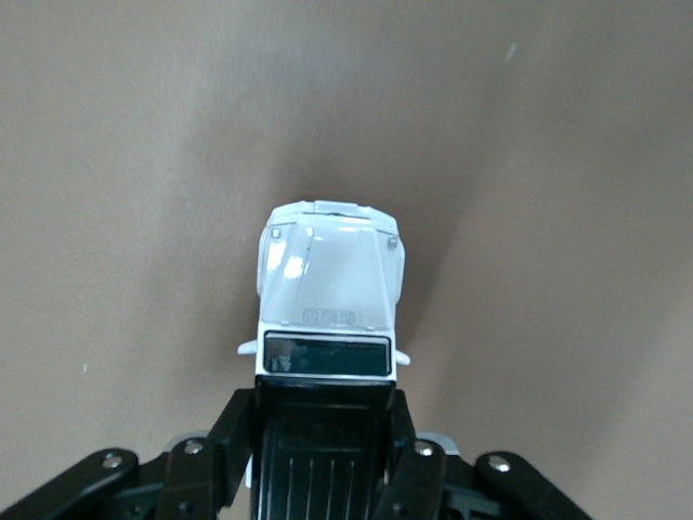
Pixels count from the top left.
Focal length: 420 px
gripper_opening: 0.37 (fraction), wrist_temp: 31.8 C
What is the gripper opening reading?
0.37 as a fraction

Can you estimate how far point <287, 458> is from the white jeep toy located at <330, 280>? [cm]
5.6

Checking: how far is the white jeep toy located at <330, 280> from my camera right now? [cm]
13.6

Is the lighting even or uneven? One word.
Uneven

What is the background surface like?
It is a plain, smooth, beige-grey surface with soft shadows.

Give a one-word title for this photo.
Gripping

